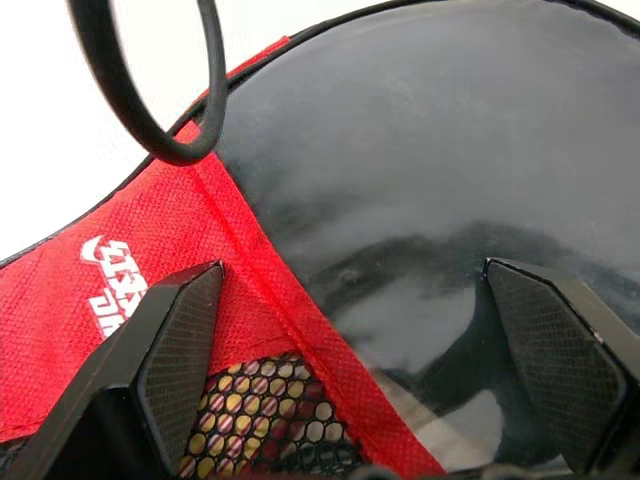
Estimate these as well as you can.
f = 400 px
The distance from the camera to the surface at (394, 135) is 5 inches.
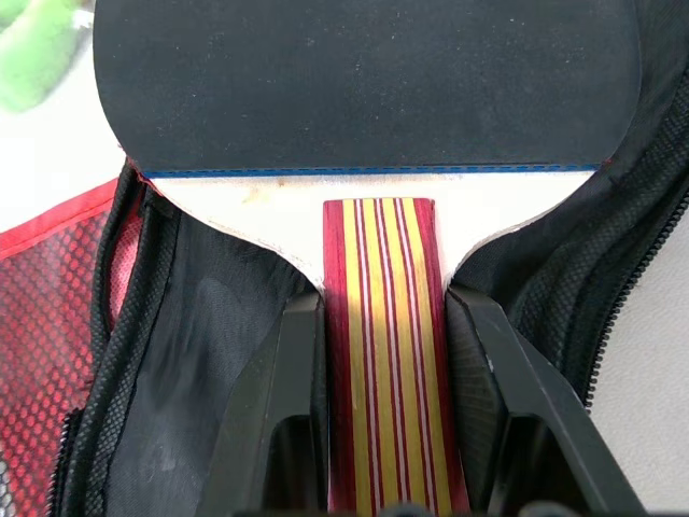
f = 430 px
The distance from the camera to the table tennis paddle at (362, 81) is 4 inches.
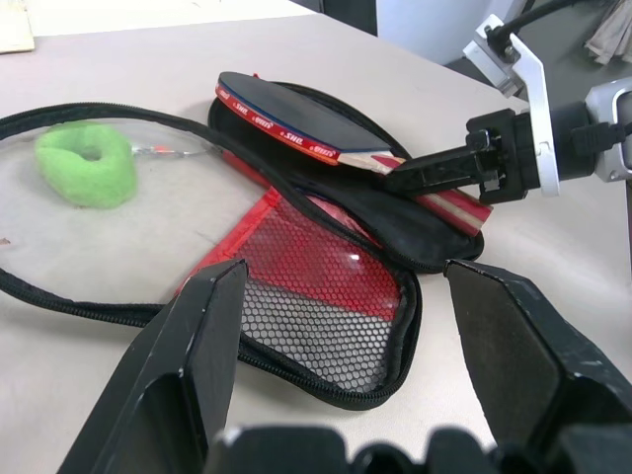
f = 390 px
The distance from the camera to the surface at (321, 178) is 12 inches.
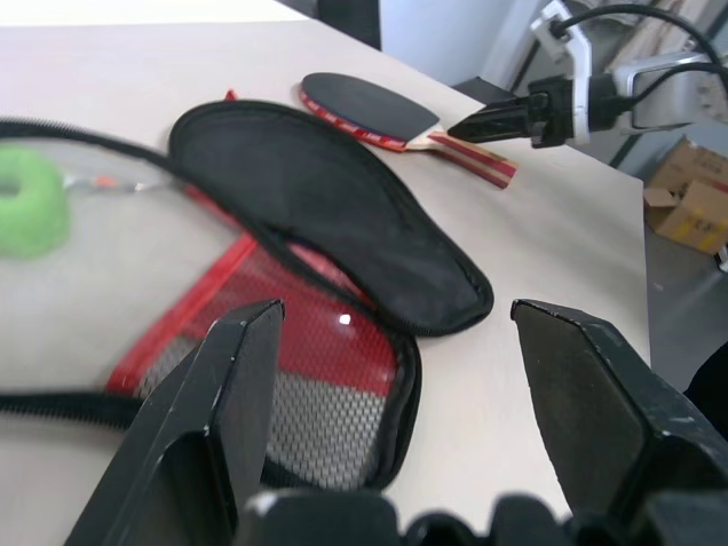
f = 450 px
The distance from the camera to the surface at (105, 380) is 7 inches.
